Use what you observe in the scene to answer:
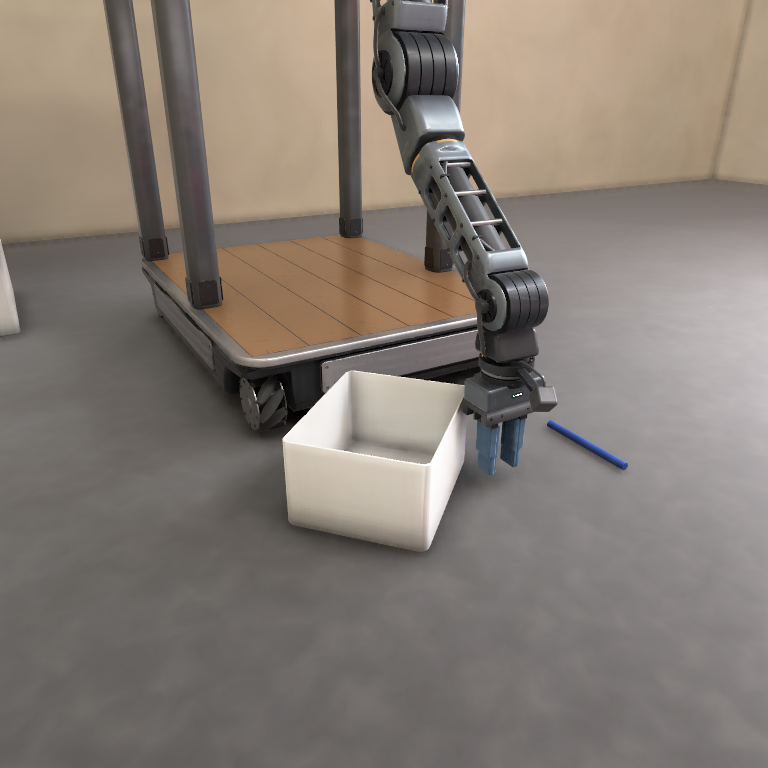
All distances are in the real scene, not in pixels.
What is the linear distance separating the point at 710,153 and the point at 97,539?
14.457 ft

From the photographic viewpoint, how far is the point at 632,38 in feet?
11.047

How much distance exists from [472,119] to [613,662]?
2.909 metres

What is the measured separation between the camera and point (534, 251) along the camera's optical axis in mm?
2162

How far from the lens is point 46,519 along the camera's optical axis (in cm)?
78.7

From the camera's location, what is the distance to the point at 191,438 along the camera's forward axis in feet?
3.195

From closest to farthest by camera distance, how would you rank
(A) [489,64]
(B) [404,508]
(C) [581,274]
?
(B) [404,508], (C) [581,274], (A) [489,64]

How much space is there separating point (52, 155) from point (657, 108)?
10.506ft

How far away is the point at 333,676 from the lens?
575 mm

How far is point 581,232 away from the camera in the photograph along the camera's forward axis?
2.468 m

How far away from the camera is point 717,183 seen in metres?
3.892

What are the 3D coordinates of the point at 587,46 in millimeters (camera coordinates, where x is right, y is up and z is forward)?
(1047, 1737, 3237)

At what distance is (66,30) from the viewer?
6.961ft

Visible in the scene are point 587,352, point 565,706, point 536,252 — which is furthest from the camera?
point 536,252

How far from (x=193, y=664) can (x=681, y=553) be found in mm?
547

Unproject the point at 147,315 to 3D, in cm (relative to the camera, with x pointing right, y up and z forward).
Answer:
(-57.2, 16.6, 152.0)

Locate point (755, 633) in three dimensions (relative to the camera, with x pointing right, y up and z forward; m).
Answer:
(0.367, -0.247, 0.622)

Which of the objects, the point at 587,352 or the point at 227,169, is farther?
the point at 227,169

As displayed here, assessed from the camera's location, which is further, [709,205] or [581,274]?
[709,205]

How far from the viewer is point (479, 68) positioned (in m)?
2.966

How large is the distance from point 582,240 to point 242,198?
4.525 feet

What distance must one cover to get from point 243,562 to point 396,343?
0.440 metres

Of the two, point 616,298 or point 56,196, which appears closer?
point 616,298
